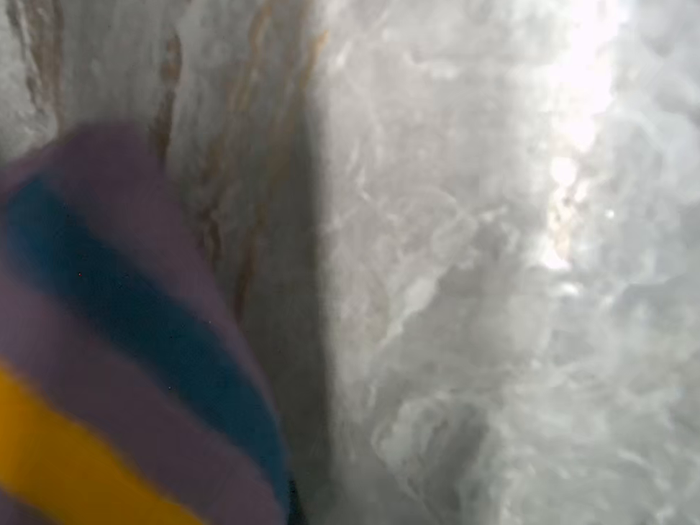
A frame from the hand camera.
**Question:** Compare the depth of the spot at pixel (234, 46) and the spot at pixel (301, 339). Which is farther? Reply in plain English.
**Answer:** The spot at pixel (301, 339), it's more distant.

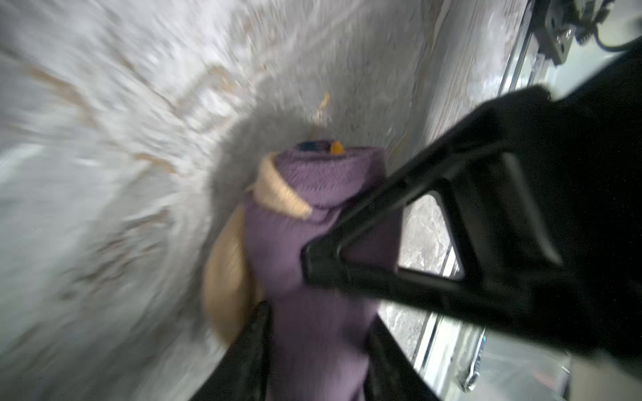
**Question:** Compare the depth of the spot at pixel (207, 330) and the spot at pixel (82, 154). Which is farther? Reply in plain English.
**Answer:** The spot at pixel (207, 330), it's more distant.

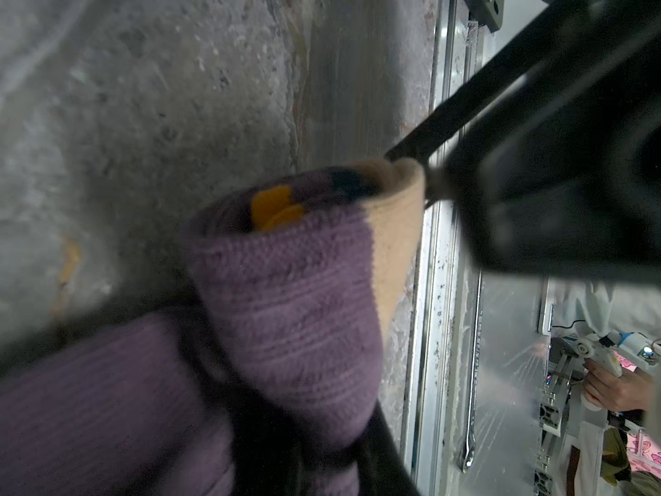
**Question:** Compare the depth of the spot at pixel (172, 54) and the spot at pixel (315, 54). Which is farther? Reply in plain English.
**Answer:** The spot at pixel (315, 54), it's more distant.

